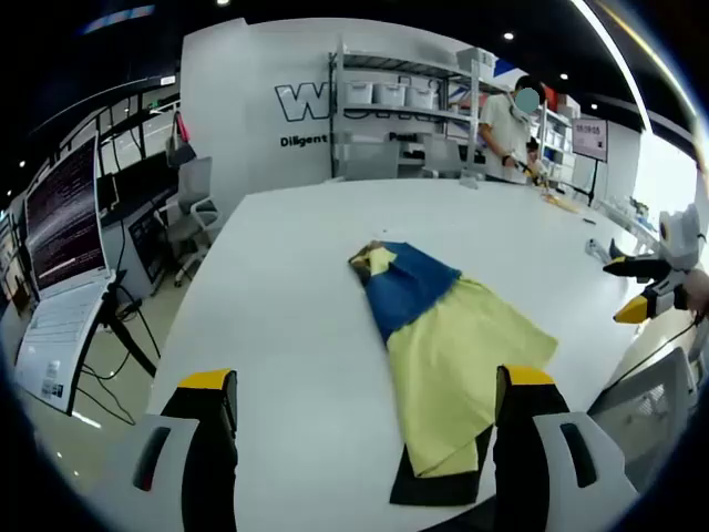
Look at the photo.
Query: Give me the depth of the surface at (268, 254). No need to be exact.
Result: 517 millimetres
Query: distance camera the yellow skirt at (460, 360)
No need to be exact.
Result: 274 millimetres
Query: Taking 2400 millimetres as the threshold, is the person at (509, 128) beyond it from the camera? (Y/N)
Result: N
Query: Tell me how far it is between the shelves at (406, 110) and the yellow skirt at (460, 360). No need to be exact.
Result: 2318 millimetres
